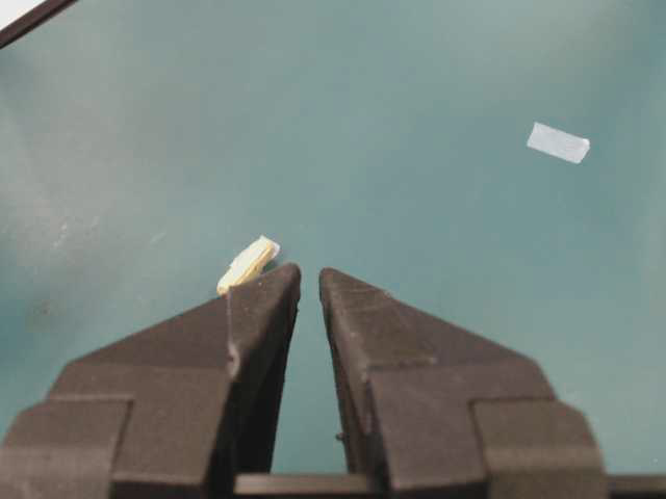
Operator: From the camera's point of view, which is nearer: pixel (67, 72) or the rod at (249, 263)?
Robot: The rod at (249, 263).
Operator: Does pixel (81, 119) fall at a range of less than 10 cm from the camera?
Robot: No.
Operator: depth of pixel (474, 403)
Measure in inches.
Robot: 3.2 in.
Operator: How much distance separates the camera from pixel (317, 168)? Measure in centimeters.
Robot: 26.3 cm.
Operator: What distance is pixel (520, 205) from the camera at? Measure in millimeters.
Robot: 272 mm.
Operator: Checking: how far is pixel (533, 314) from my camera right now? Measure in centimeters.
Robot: 24.1 cm.
